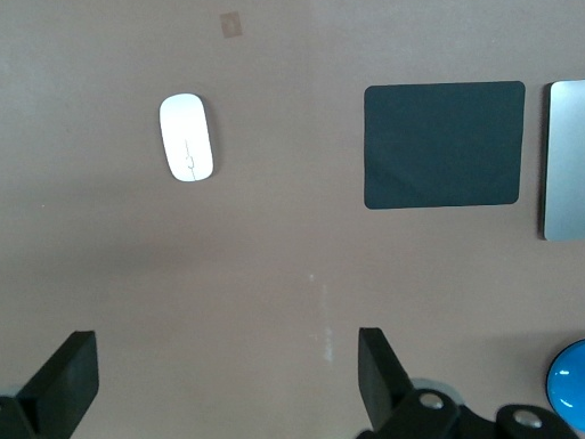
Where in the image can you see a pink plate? No pink plate in view, so I can't say.
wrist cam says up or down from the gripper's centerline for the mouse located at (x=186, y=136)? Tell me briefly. Up, in the image.
